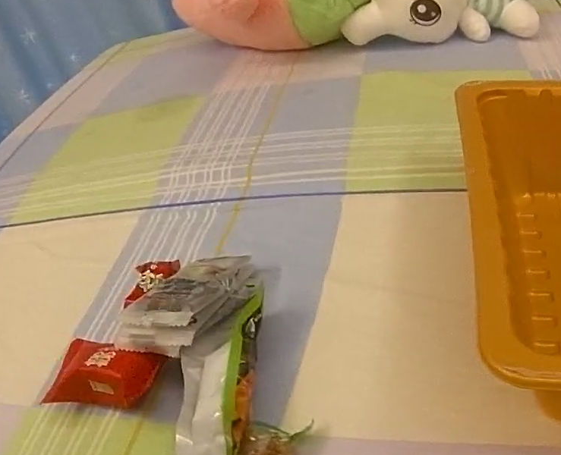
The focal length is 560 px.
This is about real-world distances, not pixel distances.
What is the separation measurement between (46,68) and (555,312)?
95.3 centimetres

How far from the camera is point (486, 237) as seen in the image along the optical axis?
0.213 metres

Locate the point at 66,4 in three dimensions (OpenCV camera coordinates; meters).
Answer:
(-0.337, -0.389, 0.854)

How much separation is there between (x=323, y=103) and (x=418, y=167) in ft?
0.435

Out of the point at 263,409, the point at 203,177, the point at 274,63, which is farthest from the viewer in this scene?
the point at 274,63

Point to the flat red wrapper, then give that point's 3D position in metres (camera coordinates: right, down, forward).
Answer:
(107,374), at (-0.083, 0.069, 0.258)

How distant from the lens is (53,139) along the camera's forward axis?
584mm

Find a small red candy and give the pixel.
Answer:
[150, 280]

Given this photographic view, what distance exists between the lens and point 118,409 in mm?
272

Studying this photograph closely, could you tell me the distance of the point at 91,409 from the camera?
0.911 feet

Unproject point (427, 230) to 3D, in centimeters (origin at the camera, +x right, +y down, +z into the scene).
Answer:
(8.5, -0.1, 32.3)

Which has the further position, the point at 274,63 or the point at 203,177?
the point at 274,63

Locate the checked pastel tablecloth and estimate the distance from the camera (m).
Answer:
(380, 158), 0.390 m

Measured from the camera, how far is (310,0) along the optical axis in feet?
1.674

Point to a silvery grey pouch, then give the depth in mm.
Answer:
(190, 302), 266 mm

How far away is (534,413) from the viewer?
0.709ft

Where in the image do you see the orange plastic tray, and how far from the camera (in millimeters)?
(502, 265), 200 millimeters

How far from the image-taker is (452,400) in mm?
232

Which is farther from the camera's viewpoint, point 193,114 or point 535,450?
point 193,114

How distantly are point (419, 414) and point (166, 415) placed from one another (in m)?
0.121

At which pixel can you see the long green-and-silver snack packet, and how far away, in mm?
[228, 409], 225 mm

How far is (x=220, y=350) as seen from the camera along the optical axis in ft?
0.824

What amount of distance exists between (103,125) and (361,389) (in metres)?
0.428
